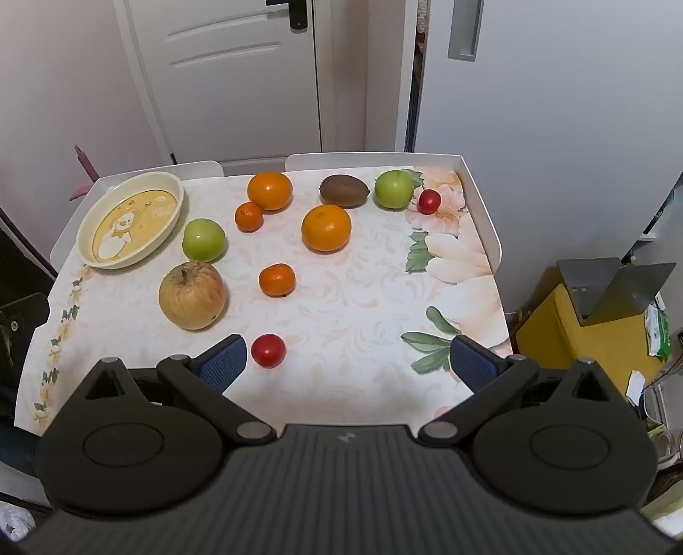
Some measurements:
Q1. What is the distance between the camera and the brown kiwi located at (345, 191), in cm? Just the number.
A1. 41.3

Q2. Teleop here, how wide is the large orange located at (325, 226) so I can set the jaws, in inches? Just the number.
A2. 2.3

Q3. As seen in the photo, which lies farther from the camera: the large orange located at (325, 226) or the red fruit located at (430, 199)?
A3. red fruit

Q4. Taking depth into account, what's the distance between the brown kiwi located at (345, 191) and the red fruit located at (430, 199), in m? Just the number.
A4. 0.115

